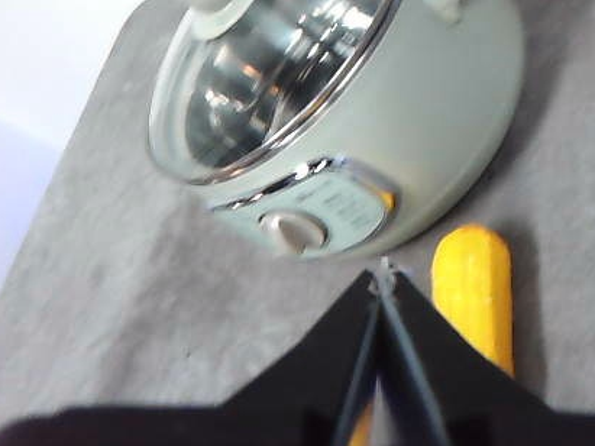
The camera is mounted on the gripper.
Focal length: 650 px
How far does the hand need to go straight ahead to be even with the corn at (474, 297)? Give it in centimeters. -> 17.5 cm
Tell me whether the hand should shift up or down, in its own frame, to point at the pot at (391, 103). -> down
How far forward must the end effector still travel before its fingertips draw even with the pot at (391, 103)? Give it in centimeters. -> 21.9 cm
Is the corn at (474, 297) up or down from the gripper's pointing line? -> down
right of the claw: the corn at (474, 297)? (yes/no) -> yes
